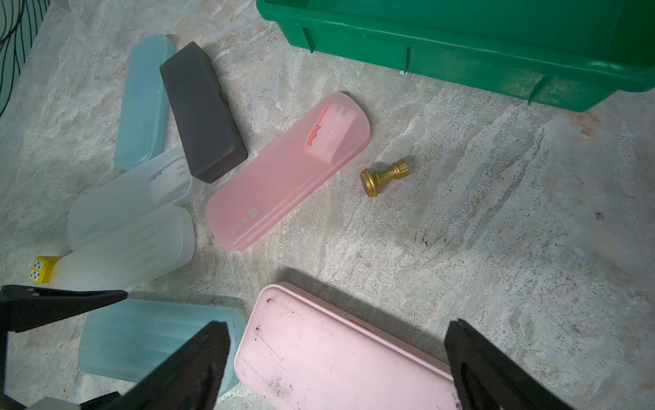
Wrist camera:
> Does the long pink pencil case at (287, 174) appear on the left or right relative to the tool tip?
Left
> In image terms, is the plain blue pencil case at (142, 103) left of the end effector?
Yes
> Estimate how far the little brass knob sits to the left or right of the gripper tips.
Right 5.1 cm
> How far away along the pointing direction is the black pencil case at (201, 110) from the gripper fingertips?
24.6 cm
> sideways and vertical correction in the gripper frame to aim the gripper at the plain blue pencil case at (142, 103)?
Left 28.5 cm and up 5.9 cm
